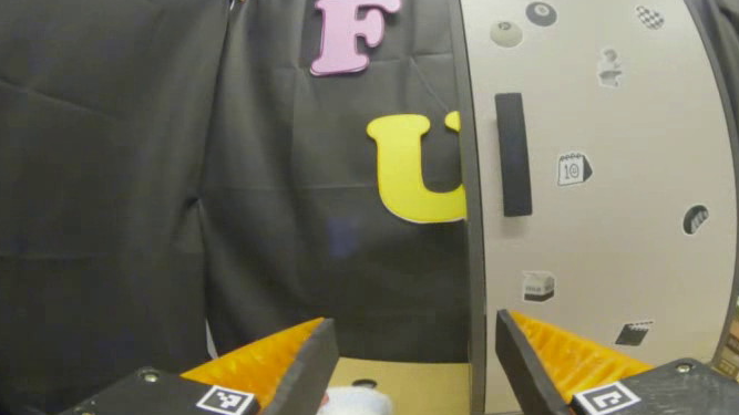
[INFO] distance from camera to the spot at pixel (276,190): 1013 mm
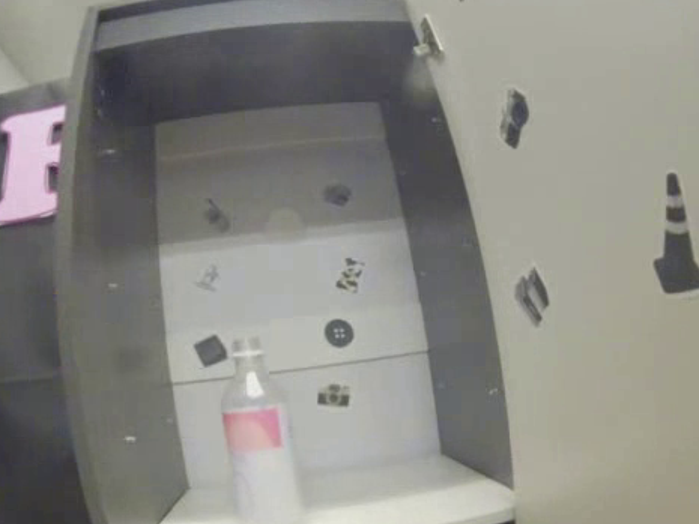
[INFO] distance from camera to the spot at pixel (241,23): 483 mm
